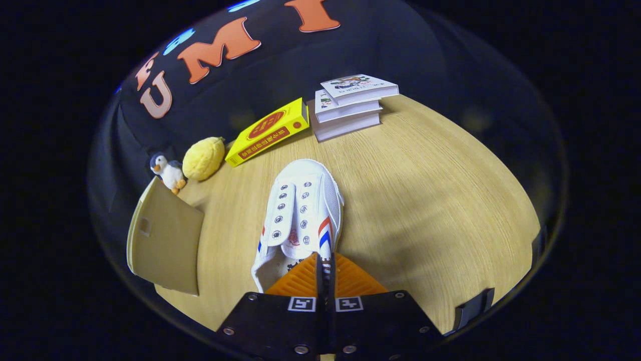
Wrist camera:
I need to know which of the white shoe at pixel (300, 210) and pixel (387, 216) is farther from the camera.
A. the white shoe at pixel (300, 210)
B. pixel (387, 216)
B.
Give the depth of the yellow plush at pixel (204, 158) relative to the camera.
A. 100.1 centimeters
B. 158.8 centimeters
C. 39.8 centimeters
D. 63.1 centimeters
C.
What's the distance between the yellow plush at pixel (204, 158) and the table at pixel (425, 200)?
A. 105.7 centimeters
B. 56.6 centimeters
B.
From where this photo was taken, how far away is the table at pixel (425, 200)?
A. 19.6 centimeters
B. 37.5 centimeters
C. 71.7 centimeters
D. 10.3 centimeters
A.
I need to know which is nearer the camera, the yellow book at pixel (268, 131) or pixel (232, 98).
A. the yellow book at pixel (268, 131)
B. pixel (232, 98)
A.
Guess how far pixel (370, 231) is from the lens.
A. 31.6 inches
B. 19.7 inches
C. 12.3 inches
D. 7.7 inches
D.
